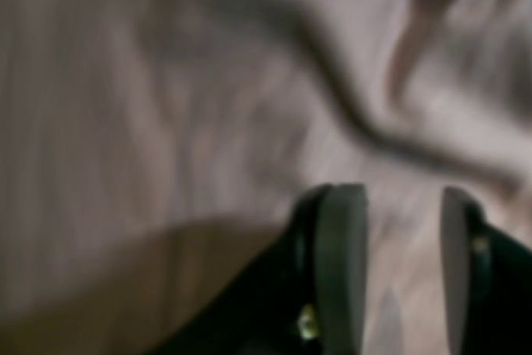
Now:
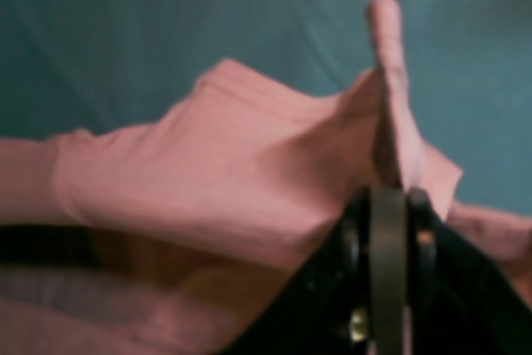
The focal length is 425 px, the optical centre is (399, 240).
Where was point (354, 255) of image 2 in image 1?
on the gripper
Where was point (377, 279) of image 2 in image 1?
on the gripper
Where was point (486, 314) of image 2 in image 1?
on the gripper
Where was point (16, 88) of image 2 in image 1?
out of view
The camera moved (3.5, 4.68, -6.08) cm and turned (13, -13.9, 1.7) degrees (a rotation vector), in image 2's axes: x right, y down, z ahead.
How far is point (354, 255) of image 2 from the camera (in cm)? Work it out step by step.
Same point in image 1: it moves with the camera, so can't triangulate
Estimated depth ≈ 9.1 cm
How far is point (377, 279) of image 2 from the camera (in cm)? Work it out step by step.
Same point in image 1: it moves with the camera, so can't triangulate
Estimated depth ≈ 9.2 cm
